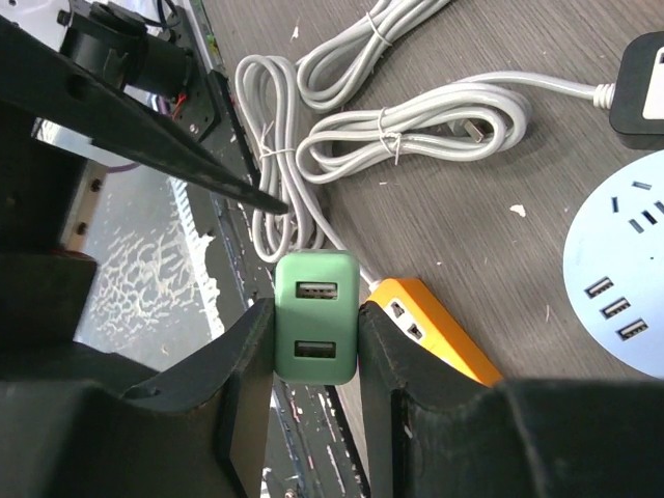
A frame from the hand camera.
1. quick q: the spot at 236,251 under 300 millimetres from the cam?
No
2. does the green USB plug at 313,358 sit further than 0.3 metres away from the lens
No
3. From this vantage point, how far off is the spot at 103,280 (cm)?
66.8 centimetres
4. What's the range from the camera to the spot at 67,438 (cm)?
3.1 centimetres
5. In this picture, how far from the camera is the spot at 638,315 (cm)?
20.9 centimetres
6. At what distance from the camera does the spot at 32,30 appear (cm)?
40.1 centimetres
